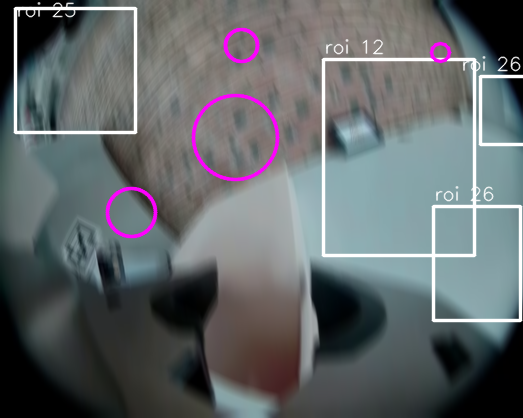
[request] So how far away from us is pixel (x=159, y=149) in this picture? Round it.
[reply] roughly 0.39 meters
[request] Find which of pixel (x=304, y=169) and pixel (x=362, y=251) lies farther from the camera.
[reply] pixel (x=304, y=169)
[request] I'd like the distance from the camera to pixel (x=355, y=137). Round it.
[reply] roughly 0.29 meters
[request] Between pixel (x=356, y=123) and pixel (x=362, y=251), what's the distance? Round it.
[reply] roughly 0.40 meters
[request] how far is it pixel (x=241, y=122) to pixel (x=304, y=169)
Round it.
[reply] roughly 0.25 meters
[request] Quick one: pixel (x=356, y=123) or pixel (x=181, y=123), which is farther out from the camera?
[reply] pixel (x=181, y=123)
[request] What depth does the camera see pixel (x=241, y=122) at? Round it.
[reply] roughly 0.34 meters
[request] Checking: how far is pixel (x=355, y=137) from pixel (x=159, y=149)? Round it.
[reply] roughly 0.70 meters
